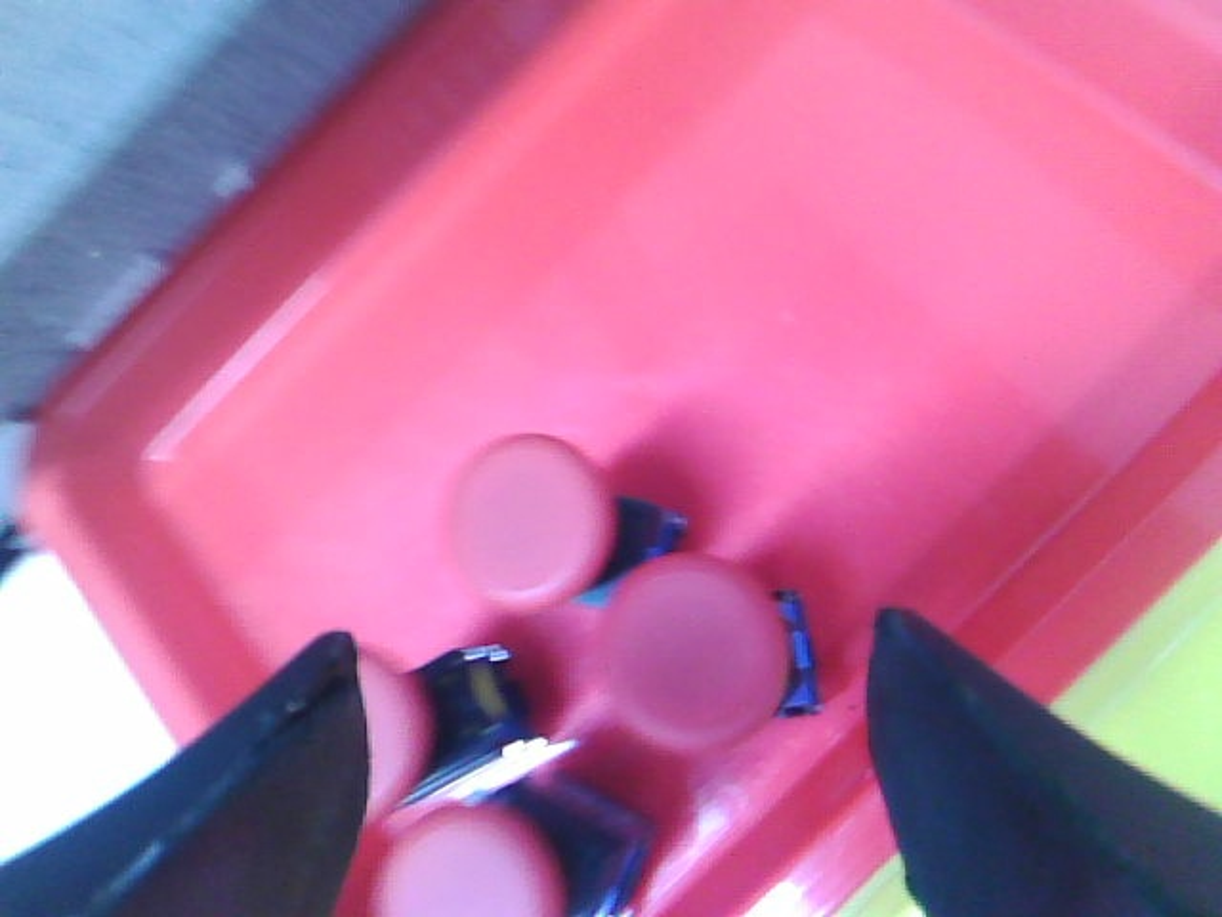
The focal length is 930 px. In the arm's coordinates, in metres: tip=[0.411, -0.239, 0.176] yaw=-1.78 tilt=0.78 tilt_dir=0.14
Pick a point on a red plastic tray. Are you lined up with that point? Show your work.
Red plastic tray: at (850, 276)
Going straight down, the gripper lands at: (730, 720)
Gap right in the picture ≈ 0.028 m
Gap up in the picture ≈ 0.123 m
Picture right, in the arm's axes = (cos(yaw), sin(yaw)) = (cos(-1.78), sin(-1.78)) = (-0.208, -0.978)
Picture up, in the arm's axes = (-sin(yaw), cos(yaw)) = (0.978, -0.208)
Move = gap right * picture right + gap up * picture up = 0.028 * (-0.208, -0.978) + 0.123 * (0.978, -0.208) = (0.114, -0.053) m
New position = tip + move = (0.411, -0.239) + (0.114, -0.053) = (0.525, -0.292) m
Distance to move = sqrt(0.114^2 + (-0.053)^2) = 0.126 m
Lined up (within 0.02 m)? 0.126 >= 0.02, so no
